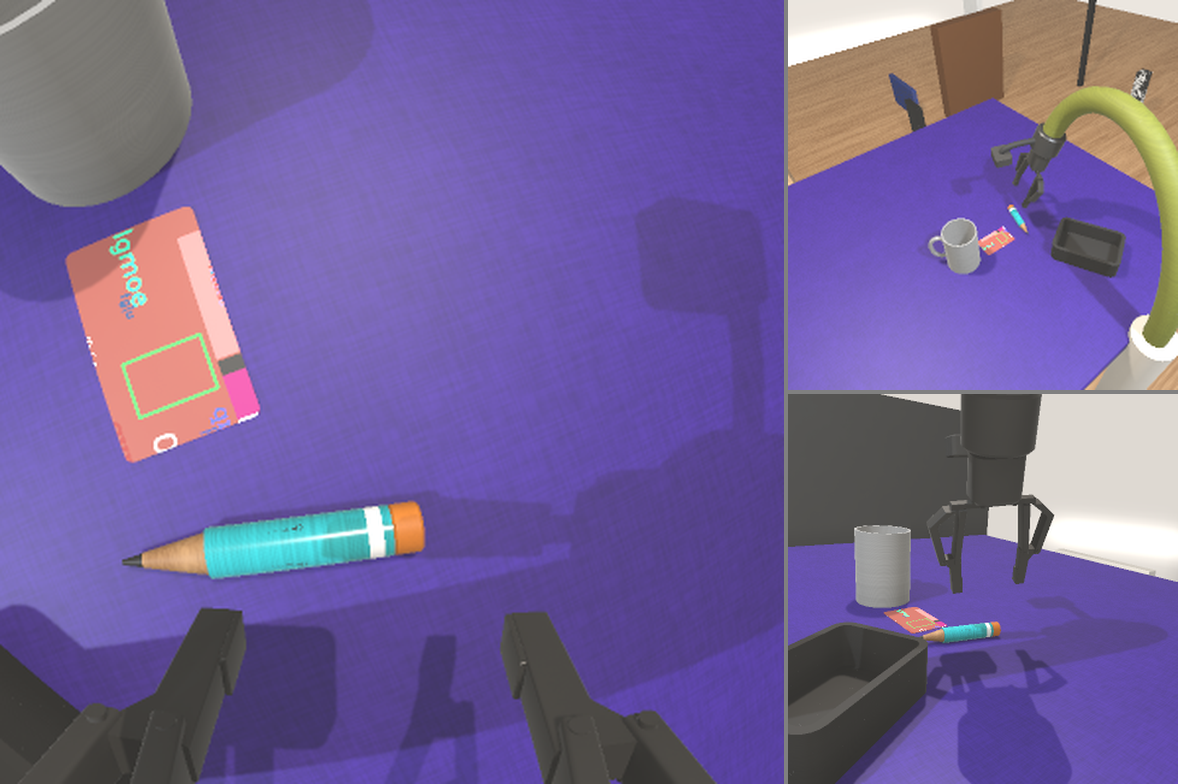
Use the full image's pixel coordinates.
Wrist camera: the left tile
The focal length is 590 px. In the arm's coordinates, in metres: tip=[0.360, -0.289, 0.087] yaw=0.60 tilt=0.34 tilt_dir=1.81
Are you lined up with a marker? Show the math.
Marker: at (292, 542)
Spot straight below the gripper: (349, 567)
Error right in the image ≈ -0.021 m
Error up in the image ≈ 0.013 m
Image right, in the arm's axes = (cos(yaw), sin(yaw)) = (cos(0.60), sin(0.60)) = (0.825, 0.565)
Image up, in the arm's axes = (-sin(yaw), cos(yaw)) = (-0.565, 0.825)
Move = error right × image right + error up × image up = -0.021 × (0.825, 0.565) + 0.013 × (-0.565, 0.825) = (-0.025, -0.001) m
Goal = tip + move = (0.360, -0.289) + (-0.025, -0.001) = (0.335, -0.290) m
Distance to move = √((-0.025)² + (-0.001)²) = 0.025 m
Lined up (within 0.02 m)? 0.025 ≥ 0.02, so no
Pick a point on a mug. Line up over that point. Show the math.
Mug: at (44, 73)
Spot straight below the gripper: (349, 567)
Error right in the image ≈ -0.089 m
Error up in the image ≈ 0.144 m
Image right, in the arm's axes = (cos(yaw), sin(yaw)) = (cos(0.60), sin(0.60)) = (0.825, 0.565)
Image up, in the arm's axes = (-sin(yaw), cos(yaw)) = (-0.565, 0.825)
Move = error right × image right + error up × image up = -0.089 × (0.825, 0.565) + 0.144 × (-0.565, 0.825) = (-0.155, 0.069) m
Goal = tip + move = (0.360, -0.289) + (-0.155, 0.069) = (0.205, -0.220) m
Distance to move = √((-0.155)² + 0.069²) = 0.170 m
Already lined up (within 0.02 m)? 0.170 ≥ 0.02, so no
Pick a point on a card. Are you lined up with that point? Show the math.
Card: at (160, 336)
Spot straight below the gripper: (349, 567)
Error right in the image ≈ -0.071 m
Error up in the image ≈ 0.086 m
Image right, in the arm's axes = (cos(yaw), sin(yaw)) = (cos(0.60), sin(0.60)) = (0.825, 0.565)
Image up, in the arm's axes = (-sin(yaw), cos(yaw)) = (-0.565, 0.825)
Move = error right × image right + error up × image up = -0.071 × (0.825, 0.565) + 0.086 × (-0.565, 0.825) = (-0.107, 0.031) m
Goal = tip + move = (0.360, -0.289) + (-0.107, 0.031) = (0.253, -0.258) m
Distance to move = √((-0.107)² + 0.031²) = 0.111 m
Lined up (within 0.02 m)? 0.111 ≥ 0.02, so no
